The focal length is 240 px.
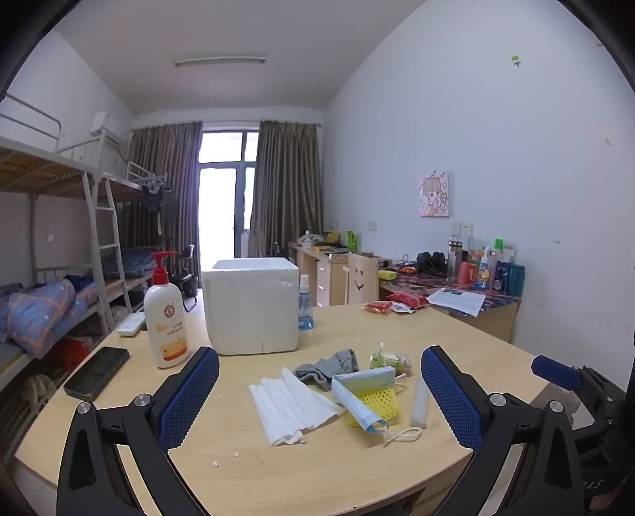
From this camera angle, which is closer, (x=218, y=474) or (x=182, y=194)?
(x=218, y=474)

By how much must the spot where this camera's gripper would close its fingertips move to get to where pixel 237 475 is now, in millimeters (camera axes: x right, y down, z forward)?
(-82, 165, 43)

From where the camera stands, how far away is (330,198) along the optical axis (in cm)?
347.1

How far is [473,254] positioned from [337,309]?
0.895 m

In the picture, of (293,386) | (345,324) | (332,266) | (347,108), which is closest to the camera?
(293,386)

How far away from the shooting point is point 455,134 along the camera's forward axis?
1.176 m

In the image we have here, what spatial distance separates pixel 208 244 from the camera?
11.865 ft

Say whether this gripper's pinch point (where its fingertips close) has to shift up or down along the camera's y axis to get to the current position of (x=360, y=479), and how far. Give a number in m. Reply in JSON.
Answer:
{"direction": "down", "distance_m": 0.167}

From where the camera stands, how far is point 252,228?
3627 mm

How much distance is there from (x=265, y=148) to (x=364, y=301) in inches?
127.89

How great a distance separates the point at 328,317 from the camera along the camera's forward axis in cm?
65.0

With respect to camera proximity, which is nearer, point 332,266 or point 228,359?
point 228,359

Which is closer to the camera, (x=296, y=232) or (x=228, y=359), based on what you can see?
(x=228, y=359)

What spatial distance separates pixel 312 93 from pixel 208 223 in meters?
2.644

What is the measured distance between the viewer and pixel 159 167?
2964 mm

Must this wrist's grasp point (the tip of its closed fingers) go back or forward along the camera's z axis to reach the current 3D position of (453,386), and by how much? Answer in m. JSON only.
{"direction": "back", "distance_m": 0.054}

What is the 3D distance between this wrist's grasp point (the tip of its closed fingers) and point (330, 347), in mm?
370

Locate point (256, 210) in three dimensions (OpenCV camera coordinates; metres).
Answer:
(-0.962, -1.005, 3.583)

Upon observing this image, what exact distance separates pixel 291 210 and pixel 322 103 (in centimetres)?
194.9

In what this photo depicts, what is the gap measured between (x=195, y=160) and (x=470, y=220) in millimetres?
3752

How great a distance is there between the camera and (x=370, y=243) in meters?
2.407

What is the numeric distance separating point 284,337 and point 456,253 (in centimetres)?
106.3

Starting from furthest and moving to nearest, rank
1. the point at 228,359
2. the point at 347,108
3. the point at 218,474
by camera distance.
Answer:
the point at 347,108 → the point at 228,359 → the point at 218,474

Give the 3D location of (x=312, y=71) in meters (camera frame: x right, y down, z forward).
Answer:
(-0.089, -2.723, 2.396)

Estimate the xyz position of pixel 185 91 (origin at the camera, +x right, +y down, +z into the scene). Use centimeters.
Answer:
(-200.0, -277.5, 246.1)

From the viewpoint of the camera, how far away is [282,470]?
0.619ft

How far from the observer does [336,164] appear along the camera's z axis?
319.3 centimetres
